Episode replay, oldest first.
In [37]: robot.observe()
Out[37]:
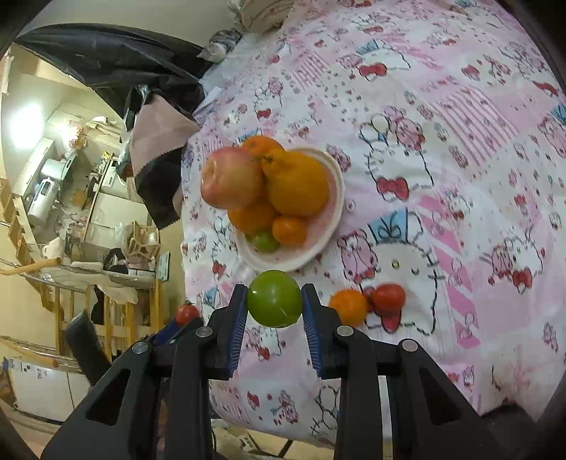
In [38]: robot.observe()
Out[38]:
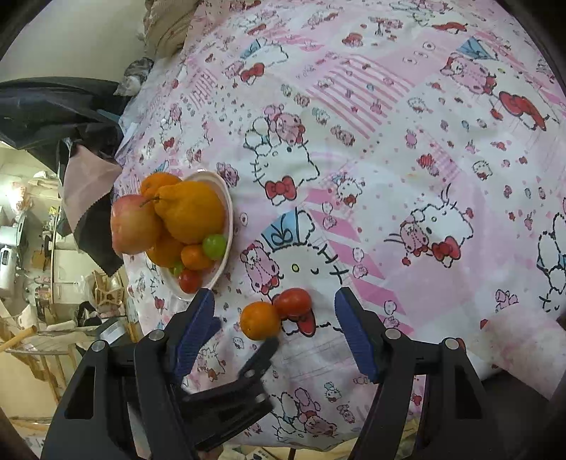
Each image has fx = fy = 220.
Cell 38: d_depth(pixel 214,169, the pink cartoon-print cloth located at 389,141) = 14.6 centimeters
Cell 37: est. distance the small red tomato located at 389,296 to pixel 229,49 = 139.6 centimeters
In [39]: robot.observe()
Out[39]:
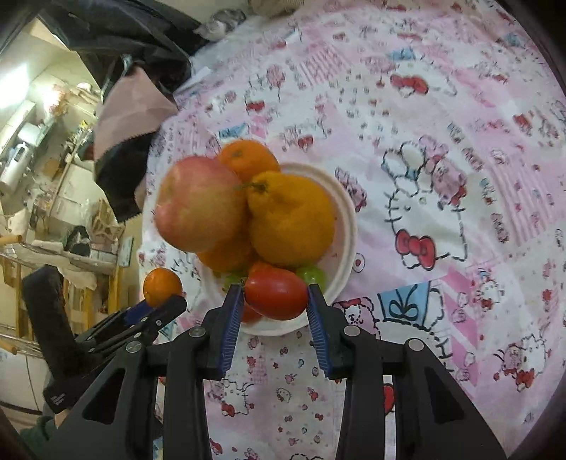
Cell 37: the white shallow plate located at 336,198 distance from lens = 26.1 centimeters
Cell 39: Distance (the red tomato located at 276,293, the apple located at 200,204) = 7.8 centimeters
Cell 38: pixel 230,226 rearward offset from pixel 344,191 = 5.6 centimeters
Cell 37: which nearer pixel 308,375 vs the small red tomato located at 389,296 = the small red tomato located at 389,296
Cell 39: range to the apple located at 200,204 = 14.2 centimeters
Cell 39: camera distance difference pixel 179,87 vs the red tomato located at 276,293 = 45.0 centimeters
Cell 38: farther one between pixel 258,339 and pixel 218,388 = pixel 258,339
